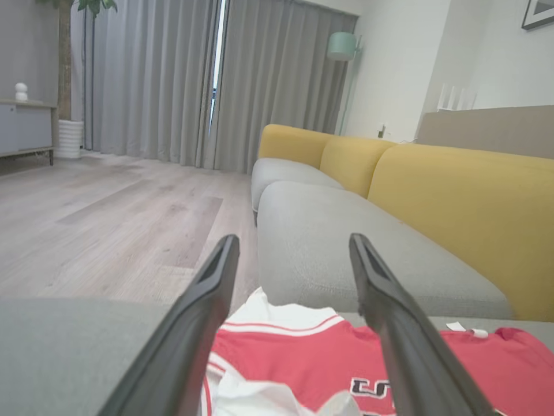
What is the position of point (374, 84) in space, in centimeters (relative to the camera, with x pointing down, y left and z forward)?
(-112.1, -88.2, 255.3)

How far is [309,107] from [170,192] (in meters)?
2.09

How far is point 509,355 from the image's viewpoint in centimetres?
32.9

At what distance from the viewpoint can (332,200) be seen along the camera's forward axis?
115.7 cm

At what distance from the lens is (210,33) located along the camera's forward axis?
3.22 meters

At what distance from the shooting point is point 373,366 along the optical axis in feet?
0.94

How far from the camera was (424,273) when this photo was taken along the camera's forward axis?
2.049 ft

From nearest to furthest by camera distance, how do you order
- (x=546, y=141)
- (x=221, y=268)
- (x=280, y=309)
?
(x=221, y=268) → (x=280, y=309) → (x=546, y=141)

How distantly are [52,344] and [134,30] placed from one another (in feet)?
12.38

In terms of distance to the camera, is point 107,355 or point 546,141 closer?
point 107,355

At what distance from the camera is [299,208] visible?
0.99 m

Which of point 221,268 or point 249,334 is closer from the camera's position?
point 221,268

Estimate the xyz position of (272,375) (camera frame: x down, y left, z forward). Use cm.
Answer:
(15.8, 0.4, 25.7)

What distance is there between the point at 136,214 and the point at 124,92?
230.4 cm

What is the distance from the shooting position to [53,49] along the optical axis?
8.420 ft

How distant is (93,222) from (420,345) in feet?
5.54

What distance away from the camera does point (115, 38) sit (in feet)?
10.31

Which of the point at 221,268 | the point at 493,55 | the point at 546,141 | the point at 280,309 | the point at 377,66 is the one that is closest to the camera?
the point at 221,268

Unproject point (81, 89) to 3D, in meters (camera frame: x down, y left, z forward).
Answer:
(-1.304, 2.157, 3.199)

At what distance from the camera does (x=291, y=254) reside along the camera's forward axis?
2.209 ft

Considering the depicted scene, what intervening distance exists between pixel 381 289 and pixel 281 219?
0.85 m

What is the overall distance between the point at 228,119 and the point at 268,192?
2352 mm

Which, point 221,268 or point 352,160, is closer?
point 221,268
